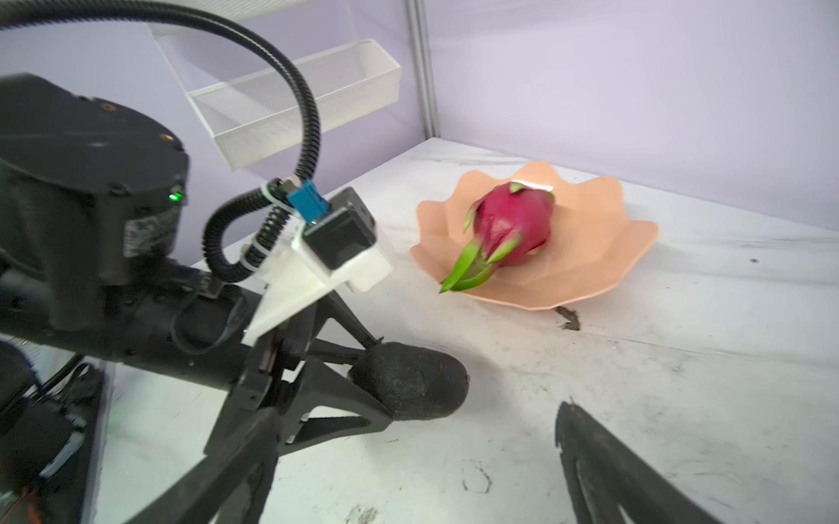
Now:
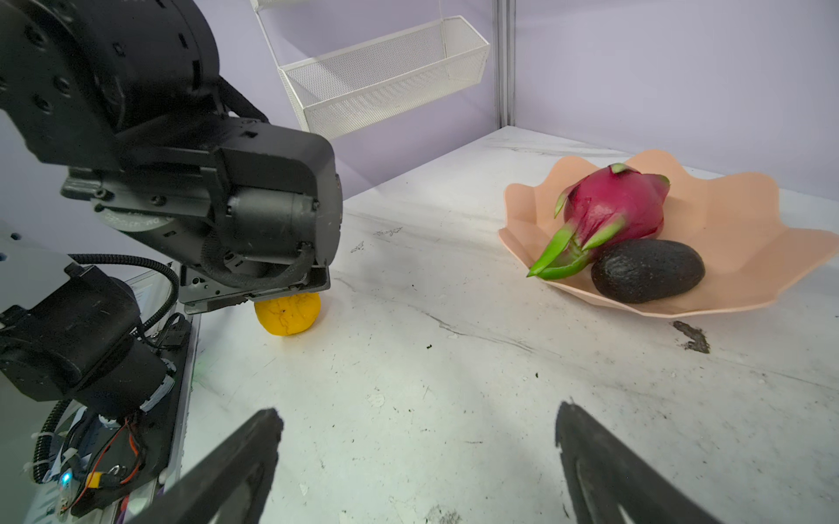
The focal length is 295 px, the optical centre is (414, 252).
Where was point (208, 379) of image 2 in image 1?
[124, 428]
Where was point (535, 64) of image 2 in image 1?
[450, 81]
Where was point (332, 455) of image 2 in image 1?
hidden
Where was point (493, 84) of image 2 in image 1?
[415, 99]
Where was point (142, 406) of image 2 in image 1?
[43, 472]
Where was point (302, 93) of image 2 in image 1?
[215, 119]
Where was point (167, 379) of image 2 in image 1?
[74, 436]
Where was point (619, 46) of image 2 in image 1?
[513, 67]
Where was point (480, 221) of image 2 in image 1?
[405, 232]
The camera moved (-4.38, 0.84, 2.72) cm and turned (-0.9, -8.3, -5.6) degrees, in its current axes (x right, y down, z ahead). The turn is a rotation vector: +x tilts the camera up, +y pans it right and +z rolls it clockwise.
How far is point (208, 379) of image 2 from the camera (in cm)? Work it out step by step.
In image 1: (124, 428)
Lens distortion: small, but non-square pixels can throw off triangulation
Depth by eye: about 33.0 cm
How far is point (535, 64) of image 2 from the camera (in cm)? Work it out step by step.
In image 1: (450, 81)
Lens distortion: small, but non-square pixels can throw off triangulation
Depth by eye: about 63.0 cm
